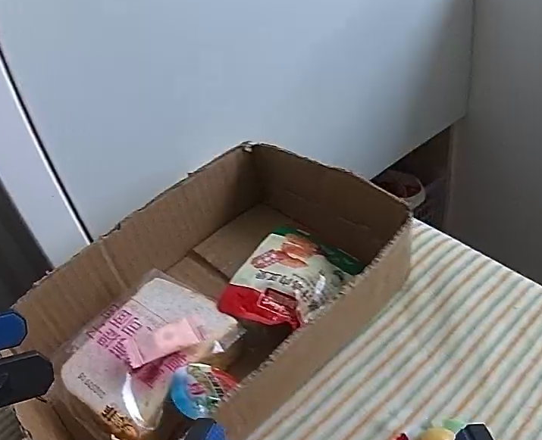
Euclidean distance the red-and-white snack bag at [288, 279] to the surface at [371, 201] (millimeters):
78
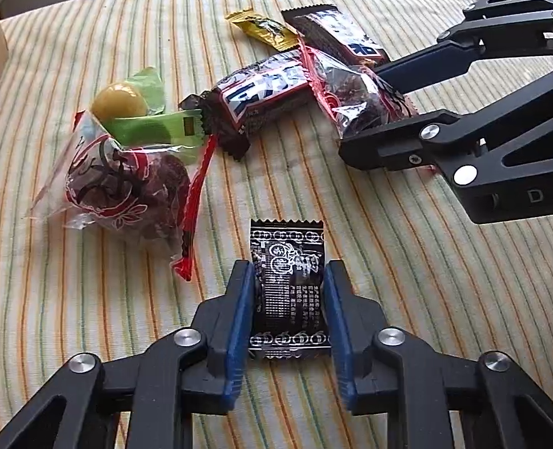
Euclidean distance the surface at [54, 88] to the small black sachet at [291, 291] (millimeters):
169
